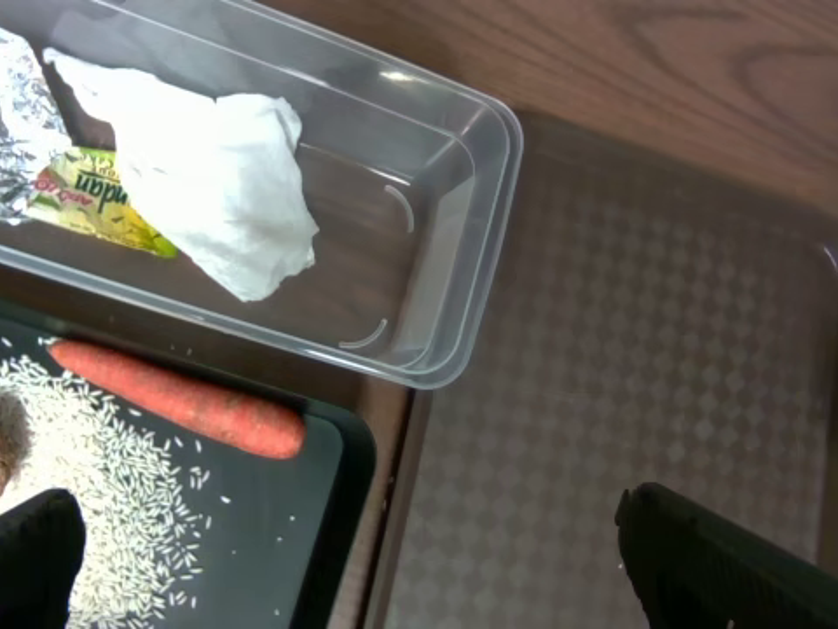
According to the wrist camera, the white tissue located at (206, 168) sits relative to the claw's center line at twelve millimetres up.
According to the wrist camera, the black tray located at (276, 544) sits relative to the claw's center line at one hundred seventy-two millimetres down.
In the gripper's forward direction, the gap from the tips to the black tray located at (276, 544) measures one hundred forty-eight millimetres.
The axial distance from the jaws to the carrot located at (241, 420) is one hundred sixty-one millimetres.
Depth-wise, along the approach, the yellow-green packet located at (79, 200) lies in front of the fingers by two hundred sixteen millimetres.
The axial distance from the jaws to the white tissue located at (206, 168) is two hundred twenty-three millimetres.
